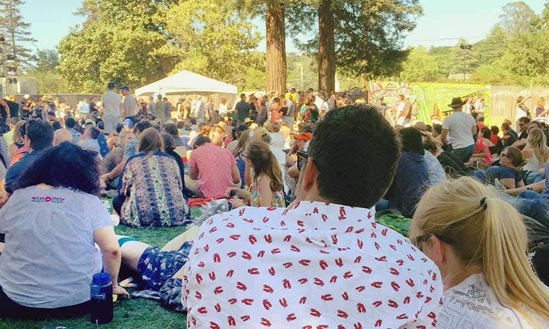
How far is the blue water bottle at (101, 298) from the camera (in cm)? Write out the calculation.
Edge pixels: (101, 271), (101, 324)
Real span ≈ 33.6 cm
Span in pixels = 324 − 271 = 53 px
Focal length ≈ 530 px
Depth = focal length × real span / span in pixels = 530 × 33.6 / 53 = 336.0 cm
